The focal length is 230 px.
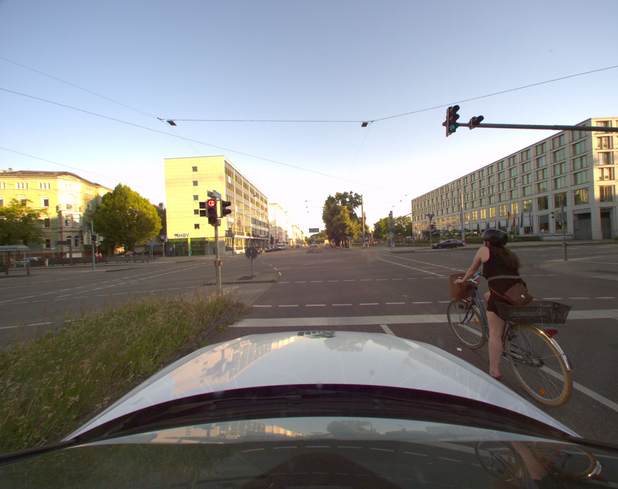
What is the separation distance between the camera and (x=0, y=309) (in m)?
7.73

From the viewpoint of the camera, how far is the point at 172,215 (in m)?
53.6

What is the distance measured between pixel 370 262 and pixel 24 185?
211ft

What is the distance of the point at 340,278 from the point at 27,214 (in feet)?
208

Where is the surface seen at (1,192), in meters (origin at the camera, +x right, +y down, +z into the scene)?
(-57.02, -9.10, 42.28)

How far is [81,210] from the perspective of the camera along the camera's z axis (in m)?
46.6

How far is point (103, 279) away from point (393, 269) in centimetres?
1864

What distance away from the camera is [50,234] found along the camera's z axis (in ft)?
144

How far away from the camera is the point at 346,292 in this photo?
7.38m

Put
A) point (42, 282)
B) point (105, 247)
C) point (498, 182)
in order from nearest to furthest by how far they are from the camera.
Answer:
1. point (42, 282)
2. point (105, 247)
3. point (498, 182)

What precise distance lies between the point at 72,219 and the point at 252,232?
40927 millimetres

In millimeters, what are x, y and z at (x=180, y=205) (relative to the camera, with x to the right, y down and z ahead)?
(-30865, -8622, 53618)

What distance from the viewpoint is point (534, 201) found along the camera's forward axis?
55.9 meters

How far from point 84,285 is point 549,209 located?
255 feet

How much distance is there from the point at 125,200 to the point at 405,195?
52560mm

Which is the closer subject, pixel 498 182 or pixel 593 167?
pixel 593 167

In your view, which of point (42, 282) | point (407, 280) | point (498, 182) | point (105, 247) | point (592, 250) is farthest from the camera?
point (498, 182)

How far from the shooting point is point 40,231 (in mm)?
39701

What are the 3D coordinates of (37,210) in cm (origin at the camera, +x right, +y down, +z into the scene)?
(-4829, -559, 4049)

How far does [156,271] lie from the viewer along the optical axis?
1831 cm

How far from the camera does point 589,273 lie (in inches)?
391

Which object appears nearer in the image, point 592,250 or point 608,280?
point 608,280

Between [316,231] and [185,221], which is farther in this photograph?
[185,221]
